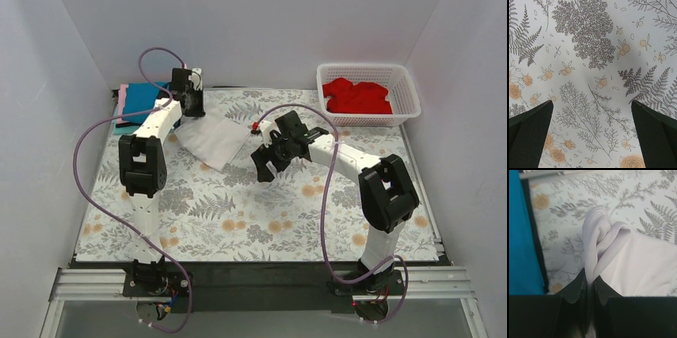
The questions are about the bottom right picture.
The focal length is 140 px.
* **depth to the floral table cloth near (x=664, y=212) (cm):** 25.5
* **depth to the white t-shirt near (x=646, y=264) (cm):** 24.0
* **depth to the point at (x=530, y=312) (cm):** 3.1
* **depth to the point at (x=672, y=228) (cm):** 25.6
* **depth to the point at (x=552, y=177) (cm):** 25.0
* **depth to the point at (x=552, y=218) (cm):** 25.1
